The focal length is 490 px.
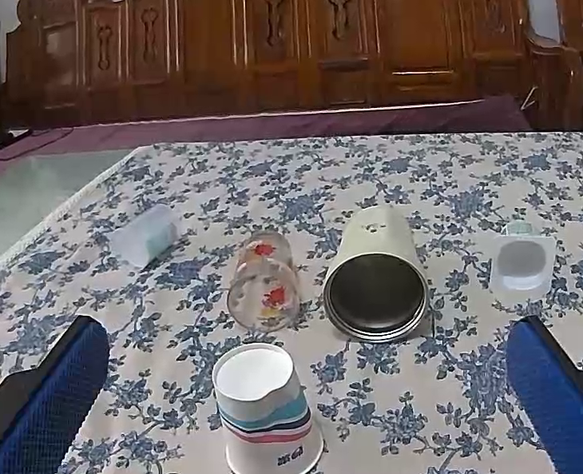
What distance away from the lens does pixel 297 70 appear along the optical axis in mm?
1527

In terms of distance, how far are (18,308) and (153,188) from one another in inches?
13.53

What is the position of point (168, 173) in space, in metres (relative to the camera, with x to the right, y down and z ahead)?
(-0.227, -0.114, 0.878)

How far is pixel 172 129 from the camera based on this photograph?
1.557m

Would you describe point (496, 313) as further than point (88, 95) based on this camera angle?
No

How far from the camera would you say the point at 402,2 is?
54.33 inches

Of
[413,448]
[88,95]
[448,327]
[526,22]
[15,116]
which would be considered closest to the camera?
[413,448]

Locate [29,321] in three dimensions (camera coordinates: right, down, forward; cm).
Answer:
(-30.7, 10.6, 51.7)

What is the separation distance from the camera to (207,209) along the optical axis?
0.723 m

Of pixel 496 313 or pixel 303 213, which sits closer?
pixel 496 313

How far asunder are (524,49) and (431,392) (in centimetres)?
130.3

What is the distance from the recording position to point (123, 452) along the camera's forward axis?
0.350 metres

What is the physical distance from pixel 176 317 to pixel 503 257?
1.100 feet

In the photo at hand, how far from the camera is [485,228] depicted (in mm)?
570

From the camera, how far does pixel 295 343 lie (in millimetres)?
449

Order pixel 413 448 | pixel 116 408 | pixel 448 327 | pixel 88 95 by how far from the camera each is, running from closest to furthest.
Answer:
pixel 413 448
pixel 116 408
pixel 448 327
pixel 88 95

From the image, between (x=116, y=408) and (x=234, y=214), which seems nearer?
(x=116, y=408)

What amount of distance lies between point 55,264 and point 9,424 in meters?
0.618

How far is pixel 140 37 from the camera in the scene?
1668 millimetres

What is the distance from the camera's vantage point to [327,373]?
0.408 metres

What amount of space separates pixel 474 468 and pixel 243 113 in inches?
57.84

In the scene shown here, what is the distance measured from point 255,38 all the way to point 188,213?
1037mm

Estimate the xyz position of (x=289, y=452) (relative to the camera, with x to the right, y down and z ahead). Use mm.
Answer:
(-2, 145, 309)
